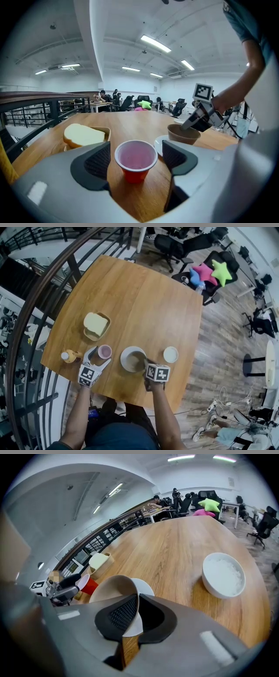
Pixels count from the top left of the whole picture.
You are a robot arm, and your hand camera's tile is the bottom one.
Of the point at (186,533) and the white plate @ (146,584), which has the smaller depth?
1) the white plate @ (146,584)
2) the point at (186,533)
1
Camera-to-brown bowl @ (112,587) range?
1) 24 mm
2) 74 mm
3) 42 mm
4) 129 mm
4
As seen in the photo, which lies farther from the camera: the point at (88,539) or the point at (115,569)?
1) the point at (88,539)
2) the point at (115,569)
1
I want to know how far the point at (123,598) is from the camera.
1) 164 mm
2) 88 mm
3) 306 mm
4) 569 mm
2
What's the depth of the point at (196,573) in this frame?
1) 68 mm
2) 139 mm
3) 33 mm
2
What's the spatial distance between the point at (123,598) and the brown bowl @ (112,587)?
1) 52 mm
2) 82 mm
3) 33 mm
1
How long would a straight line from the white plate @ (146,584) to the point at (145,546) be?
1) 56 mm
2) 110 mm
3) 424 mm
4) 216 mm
4
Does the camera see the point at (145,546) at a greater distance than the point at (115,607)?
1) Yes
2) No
1
